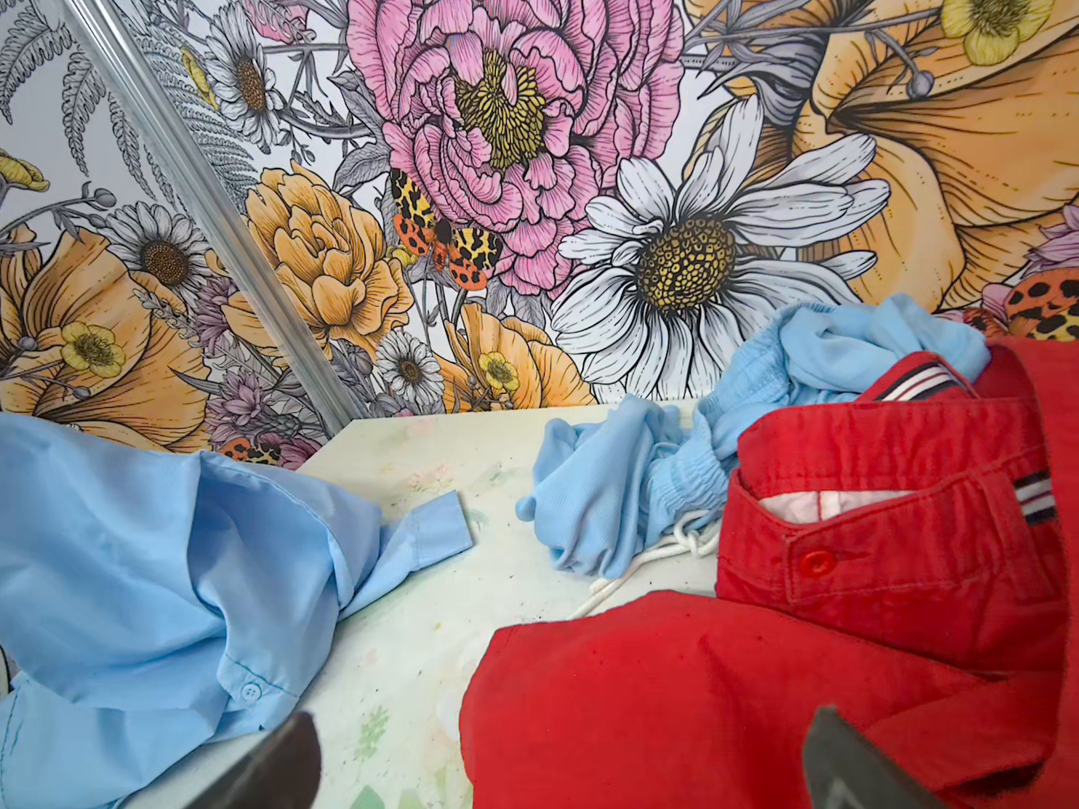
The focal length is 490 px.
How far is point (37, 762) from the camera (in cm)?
35.2
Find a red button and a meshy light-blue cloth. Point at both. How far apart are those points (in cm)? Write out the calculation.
Red button: at (819, 562), depth ≈ 22.1 cm
Meshy light-blue cloth: at (625, 474), depth ≈ 36.4 cm
Difference across the image ≈ 7.6 cm
Depth difference = 36.4 − 22.1 = 14.3 cm
Distance = √(difference across the image² + depth difference²) = √(7.6² + 14.3²) = 16.2 cm
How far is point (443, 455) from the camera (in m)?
0.63
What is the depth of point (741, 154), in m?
0.41
